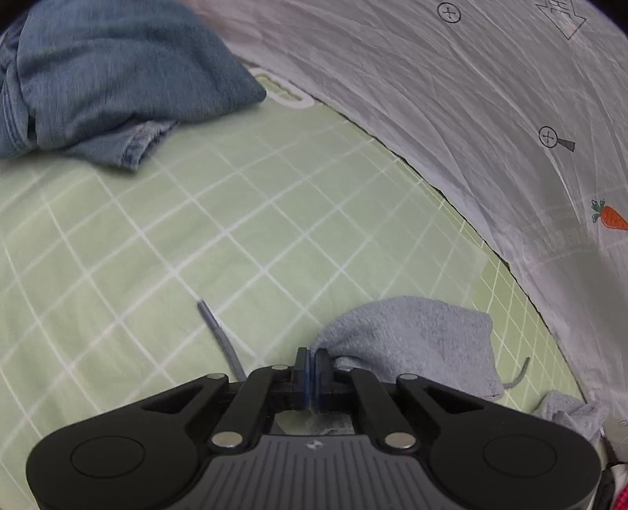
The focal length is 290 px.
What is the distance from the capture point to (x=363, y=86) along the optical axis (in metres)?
0.300

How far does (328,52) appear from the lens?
28.4cm

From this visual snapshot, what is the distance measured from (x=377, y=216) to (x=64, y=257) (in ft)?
0.847

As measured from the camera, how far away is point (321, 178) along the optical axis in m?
0.253

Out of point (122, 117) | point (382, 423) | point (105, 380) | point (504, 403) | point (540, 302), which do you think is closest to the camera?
point (382, 423)

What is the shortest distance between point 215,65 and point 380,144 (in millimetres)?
210

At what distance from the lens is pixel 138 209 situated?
17.6 cm

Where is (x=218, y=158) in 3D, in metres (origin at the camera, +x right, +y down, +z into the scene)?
(-0.078, -0.107, 0.218)

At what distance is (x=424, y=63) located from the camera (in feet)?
0.834

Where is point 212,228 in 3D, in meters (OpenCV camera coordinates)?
(-0.069, -0.041, 0.193)

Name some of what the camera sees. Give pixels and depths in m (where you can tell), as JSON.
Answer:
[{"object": "white printed cloth", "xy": [471, 117], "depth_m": 0.275}, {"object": "grey drawstring", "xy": [220, 334], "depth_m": 0.167}, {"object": "crumpled blue garment", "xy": [98, 79]}]

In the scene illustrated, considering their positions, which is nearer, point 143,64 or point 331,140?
point 143,64

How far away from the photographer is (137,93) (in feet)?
0.565

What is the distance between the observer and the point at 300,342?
0.188m

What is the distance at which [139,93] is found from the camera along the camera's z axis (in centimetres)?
17.3

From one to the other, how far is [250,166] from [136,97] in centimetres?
12.2

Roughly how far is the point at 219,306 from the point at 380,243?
0.486ft

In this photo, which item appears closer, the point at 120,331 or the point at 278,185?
the point at 120,331
